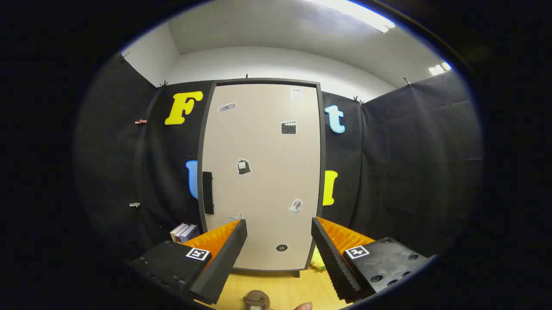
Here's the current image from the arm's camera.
The photo places the spot at pixel 222,112 at a depth of 42.5 cm.
The spot at pixel 240,206 has a depth from the camera of 42.3 cm.
Along the camera's viewing axis, the spot at pixel 261,118 is 44.0 cm out.
The estimated distance from the tall beige shoe cabinet door at 262,172 to the spot at pixel 349,200 is 102.9 cm.
The spot at pixel 349,200 has a depth from the camera of 111.0 cm.
In camera coordinates, the tall beige shoe cabinet door at 262,172 has a depth of 43.5 cm.
Weighing the spot at pixel 274,74 against the spot at pixel 265,181 for camera distance, the nearer is the spot at pixel 265,181.
